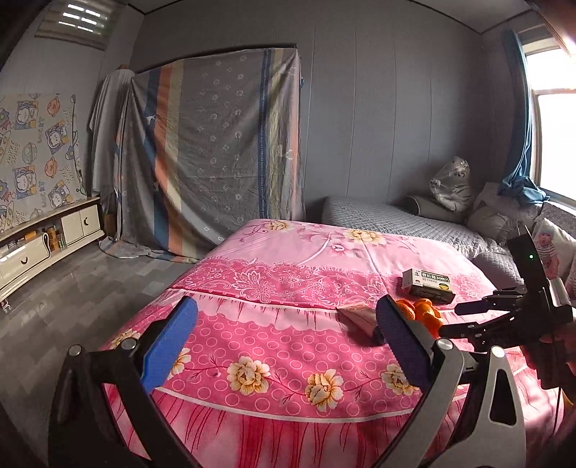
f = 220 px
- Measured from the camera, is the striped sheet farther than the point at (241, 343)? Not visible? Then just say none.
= yes
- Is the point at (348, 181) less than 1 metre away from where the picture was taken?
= no
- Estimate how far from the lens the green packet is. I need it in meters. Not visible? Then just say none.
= none
